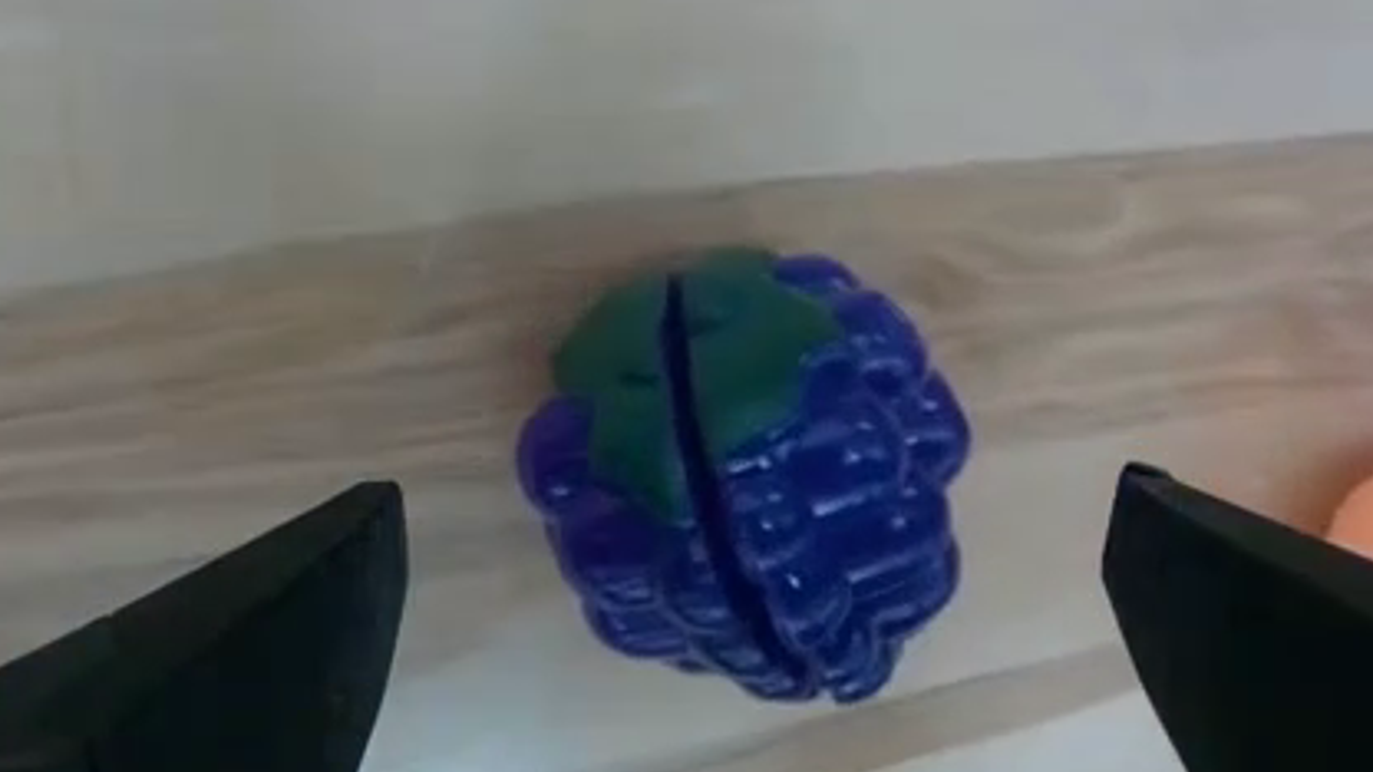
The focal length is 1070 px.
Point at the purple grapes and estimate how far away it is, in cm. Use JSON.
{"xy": [737, 516], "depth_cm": 10.2}
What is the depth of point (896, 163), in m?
0.15
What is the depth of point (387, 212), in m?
0.13
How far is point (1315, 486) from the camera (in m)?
0.20
